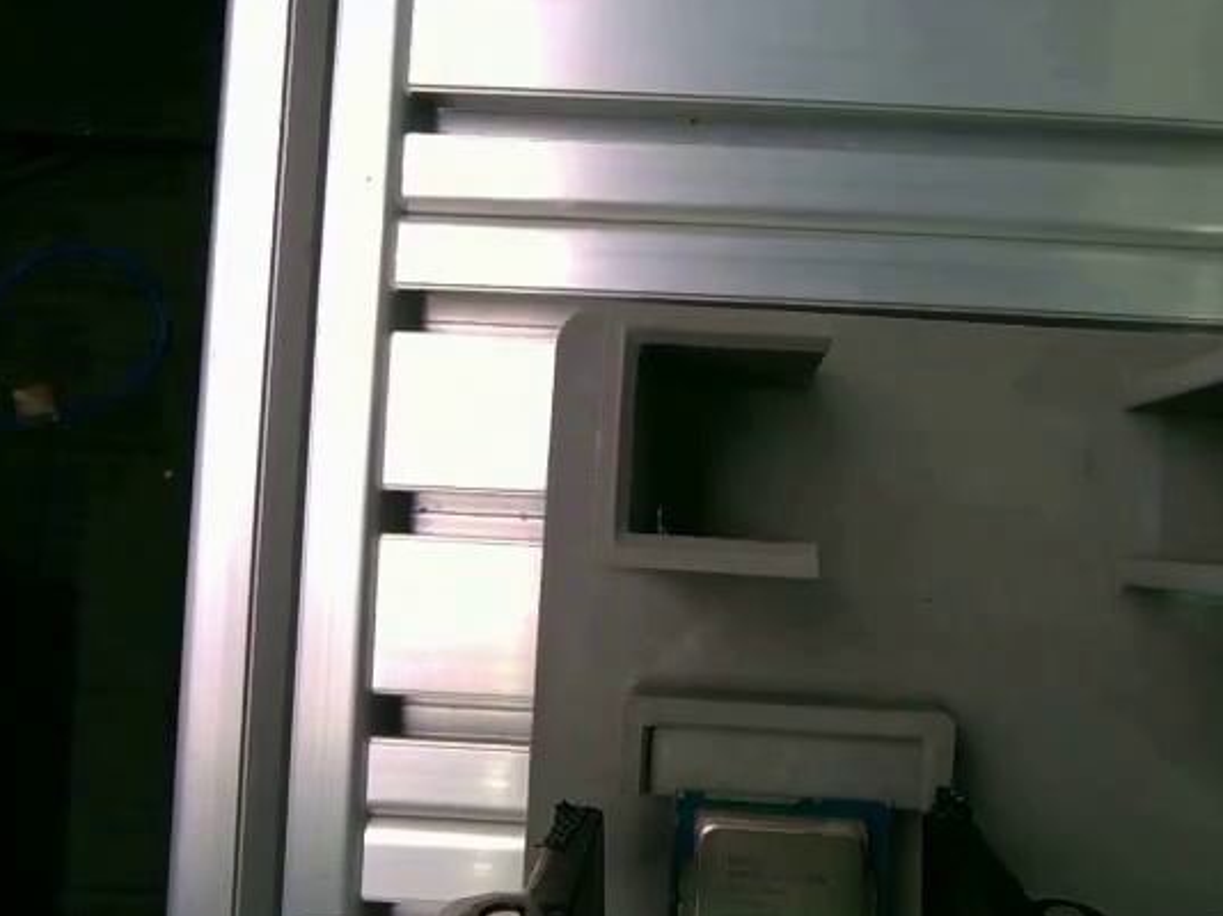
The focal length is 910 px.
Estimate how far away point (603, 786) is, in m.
0.168
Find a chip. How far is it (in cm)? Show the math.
Pixel: (782, 880)
Edge pixels: (678, 896), (877, 908)
Apparent span = √((877 − 678)² + (908 − 896)²) = 199 px
Physical span ≈ 3.4 cm
Depth = focal length × physical span ÷ apparent span = 910 × 3.4 ÷ 199 = 15.5 cm
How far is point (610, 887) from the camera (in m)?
0.167
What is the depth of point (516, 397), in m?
0.178
